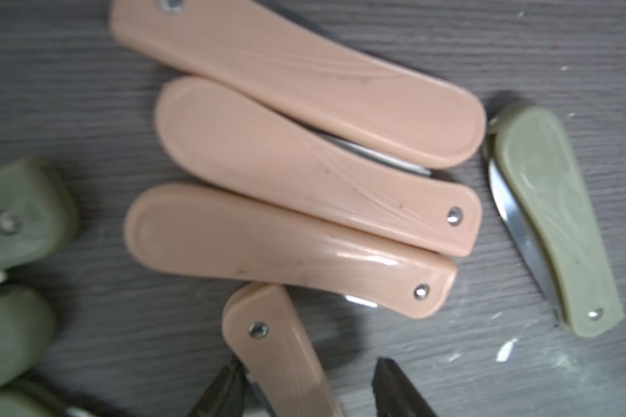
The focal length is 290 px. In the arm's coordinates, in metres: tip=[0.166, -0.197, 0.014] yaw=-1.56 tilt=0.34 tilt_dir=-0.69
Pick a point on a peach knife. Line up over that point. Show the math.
Peach knife: pixel (272, 336)
Going straight down, the gripper lands at: (305, 376)
Error right in the picture ≈ -0.012 m
Error up in the picture ≈ 0.020 m
Picture right, in the arm's axes = (cos(yaw), sin(yaw)) = (cos(-1.56), sin(-1.56)) = (0.011, -1.000)
Picture up, in the arm's axes = (-sin(yaw), cos(yaw)) = (1.000, 0.011)
Move = error right · picture right + error up · picture up = -0.012 · (0.011, -1.000) + 0.020 · (1.000, 0.011) = (0.020, 0.012) m
Goal = tip + move = (0.166, -0.197) + (0.020, 0.012) = (0.186, -0.185) m
Length of the move = √(0.020² + 0.012²) = 0.023 m
Lined up before moving (within 0.02 m)? 0.023 ≥ 0.02, so no
